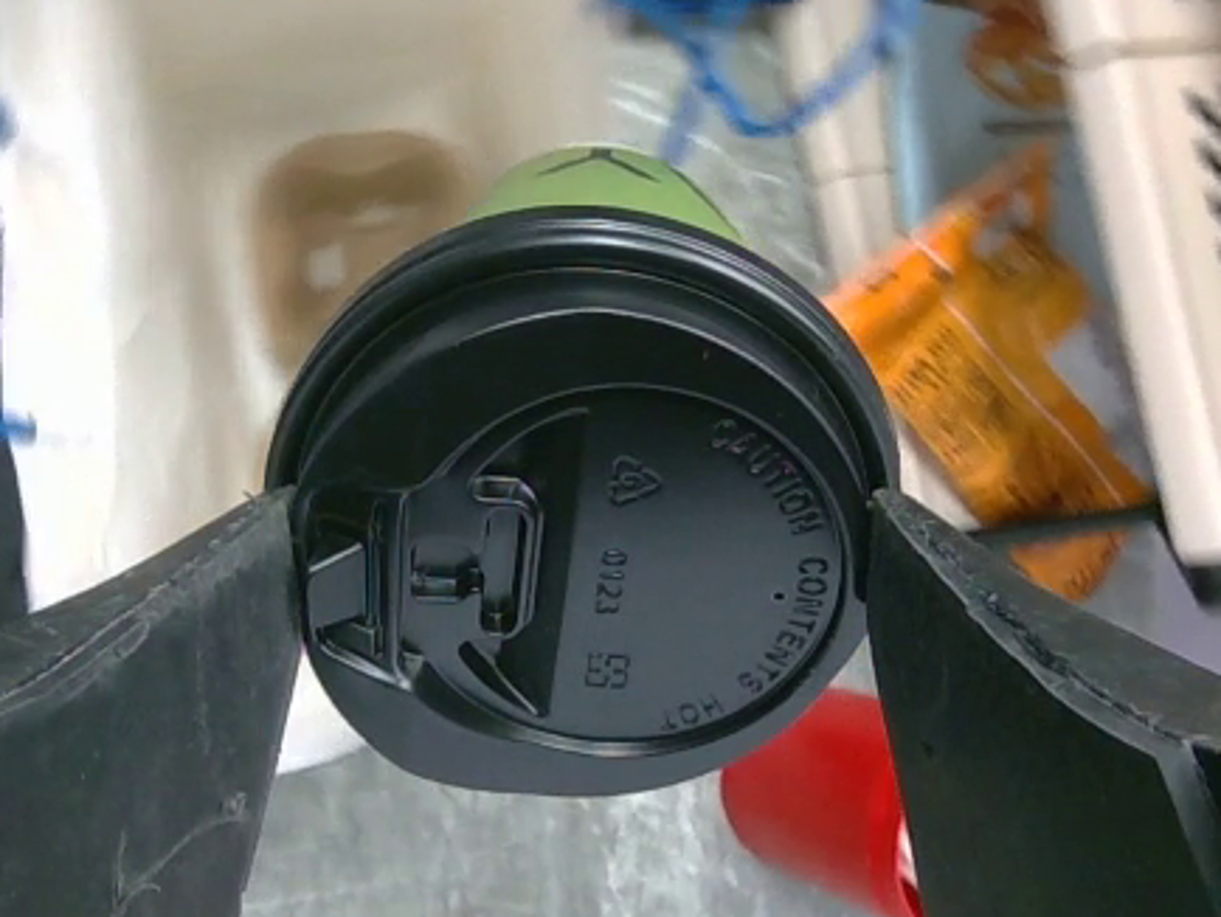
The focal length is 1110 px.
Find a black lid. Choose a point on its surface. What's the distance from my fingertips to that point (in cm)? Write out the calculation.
Where the fingertips would meet: pixel (583, 516), depth ≈ 14.9 cm
Black lid: pixel (586, 448), depth ≈ 13.5 cm
Ahead = object depth − fingertip depth = 13.5 − 14.9 = -1.4 cm
Right of the fingertips ≈ 0.1 cm
Down from the fingertips ≈ -1.0 cm
Distance = √(ahead² + right² + down²) = √((-1.4)² + 0.1² + (-1.0)²) = 1.7 cm
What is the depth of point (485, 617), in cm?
14.5
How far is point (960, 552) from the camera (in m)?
0.117
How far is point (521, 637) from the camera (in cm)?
14.6
